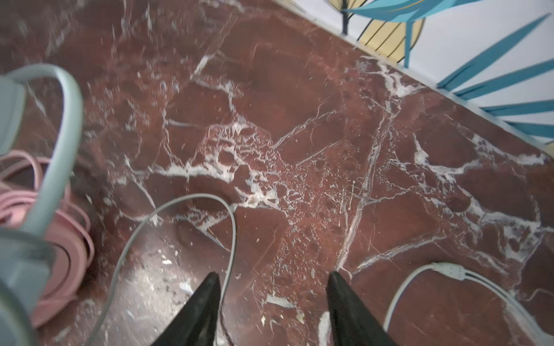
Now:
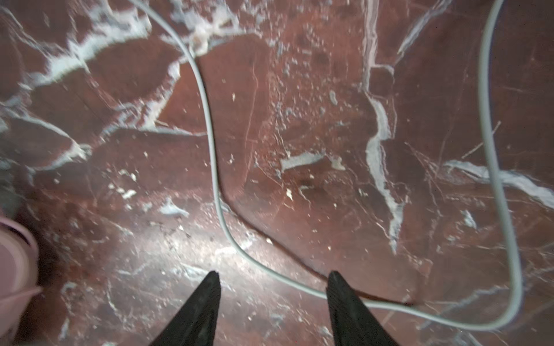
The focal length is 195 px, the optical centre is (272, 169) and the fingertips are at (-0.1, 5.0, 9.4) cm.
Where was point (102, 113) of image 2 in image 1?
[181, 206]
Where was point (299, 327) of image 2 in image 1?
out of view
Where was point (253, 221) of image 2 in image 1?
[230, 327]
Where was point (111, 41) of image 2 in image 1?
[208, 174]
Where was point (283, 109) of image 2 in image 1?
[282, 263]
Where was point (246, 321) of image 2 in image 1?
out of view
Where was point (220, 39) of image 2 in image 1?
[265, 206]
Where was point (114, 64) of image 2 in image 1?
[203, 185]
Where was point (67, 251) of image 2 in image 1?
[105, 277]
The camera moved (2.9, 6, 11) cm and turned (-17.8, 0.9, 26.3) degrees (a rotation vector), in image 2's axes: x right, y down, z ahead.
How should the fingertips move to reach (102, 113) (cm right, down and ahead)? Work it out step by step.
In image 1: (181, 206)
Lens distortion: small
With the camera's turn undone = (181, 206) rotated by (17.8, -0.9, -26.3) degrees = (193, 183)
Shift in x = 193 - 102 = 91 px
Pixels from centre = 193 - 272 = -79 px
Depth = (focal length * move right - pixels from centre * move ahead) / shift = (195 * 2.9 - (-79) * 11) / 91 = (565.5 - (-869)) / 91 = 1434.5 / 91 = 15.8 cm
Right of the camera ≈ -13.8 cm
Down from the camera ≈ -4.3 cm
From the fingertips = (right, down, depth) - fingertips = (-13.8, -4.3, 15.8) - (-0.1, 5.0, 9.4) = (-13.7, -9.3, 6.4) cm
Would the fingertips close on that exact spot? no
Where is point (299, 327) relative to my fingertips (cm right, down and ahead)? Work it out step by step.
In image 1: out of view, so can't triangulate
Depth ≈ 16.6 cm
Right of the camera ≈ 2.3 cm
Down from the camera ≈ 12.6 cm
From the fingertips = (right, down, depth) - fingertips = (2.3, 12.6, 16.6) - (-0.1, 5.0, 9.4) = (2.4, 7.6, 7.2) cm
Would the fingertips close on that exact spot? no
